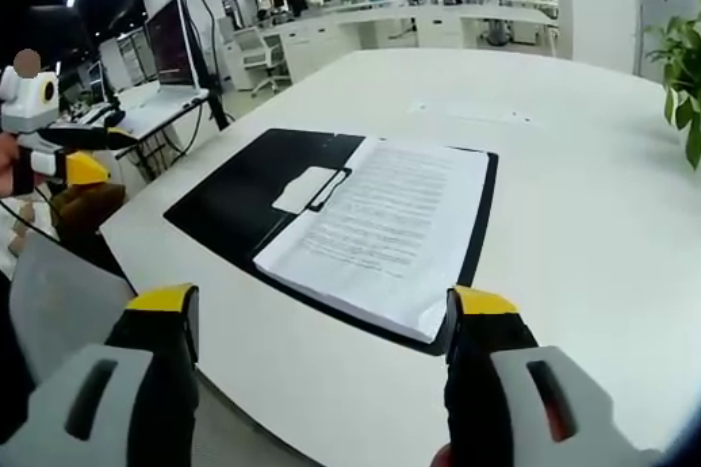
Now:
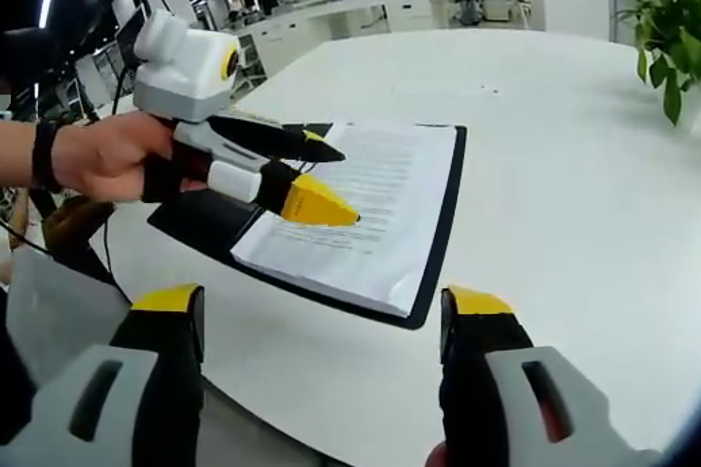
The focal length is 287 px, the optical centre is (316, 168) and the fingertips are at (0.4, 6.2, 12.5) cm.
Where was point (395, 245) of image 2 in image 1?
[425, 272]
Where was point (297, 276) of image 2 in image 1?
[323, 293]
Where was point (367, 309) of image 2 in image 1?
[392, 332]
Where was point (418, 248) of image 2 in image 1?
[447, 276]
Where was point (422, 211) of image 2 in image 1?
[453, 238]
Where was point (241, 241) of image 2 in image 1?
[265, 250]
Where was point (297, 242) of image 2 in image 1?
[323, 258]
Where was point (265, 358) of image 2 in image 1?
[282, 372]
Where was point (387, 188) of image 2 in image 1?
[419, 211]
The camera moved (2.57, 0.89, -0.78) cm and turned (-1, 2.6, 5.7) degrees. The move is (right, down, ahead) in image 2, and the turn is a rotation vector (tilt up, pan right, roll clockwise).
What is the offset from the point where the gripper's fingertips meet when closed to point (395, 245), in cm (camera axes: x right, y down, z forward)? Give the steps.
Match in image 1: (425, 272)
Lens distortion: too large to triangulate
Depth ≈ 26.8 cm
Right of the camera ≈ 7.8 cm
Down from the camera ≈ 7.6 cm
Offset = (right, down, depth) − fingertips = (7.8, 7.6, 26.8) − (0.4, 6.2, 12.5) = (7.4, 1.4, 14.3) cm
If I closed now, would that point be between the fingertips? no
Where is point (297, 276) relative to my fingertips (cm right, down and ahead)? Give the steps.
Match in image 1: (323, 293)
Lens distortion: too large to triangulate
Depth ≈ 27.3 cm
Right of the camera ≈ -2.0 cm
Down from the camera ≈ 10.9 cm
Offset = (right, down, depth) − fingertips = (-2.0, 10.9, 27.3) − (0.4, 6.2, 12.5) = (-2.4, 4.7, 14.8) cm
If I closed now, would that point be between the fingertips? no
